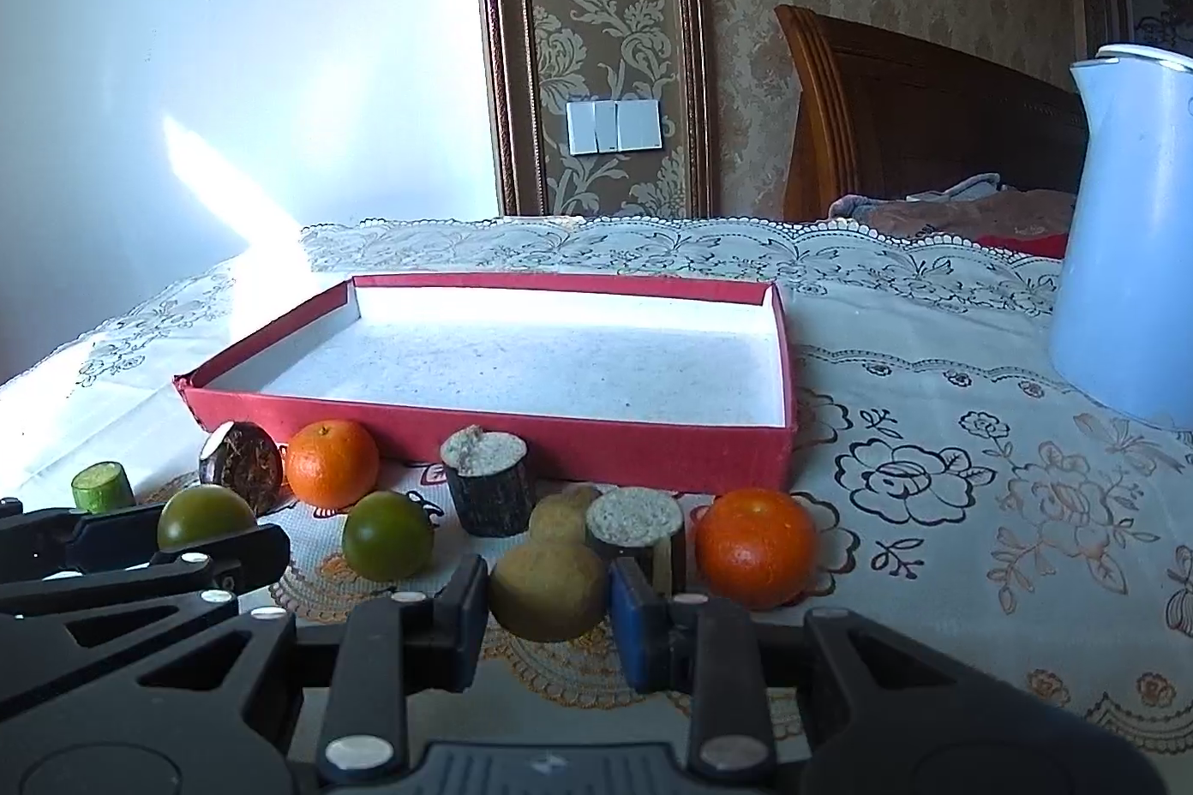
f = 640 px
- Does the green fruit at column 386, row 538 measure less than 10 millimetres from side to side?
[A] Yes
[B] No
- [B] No
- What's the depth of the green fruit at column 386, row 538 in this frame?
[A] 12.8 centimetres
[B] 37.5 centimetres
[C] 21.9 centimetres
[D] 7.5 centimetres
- [C] 21.9 centimetres
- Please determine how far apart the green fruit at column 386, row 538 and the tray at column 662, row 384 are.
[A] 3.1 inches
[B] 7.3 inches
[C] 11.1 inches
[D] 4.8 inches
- [B] 7.3 inches
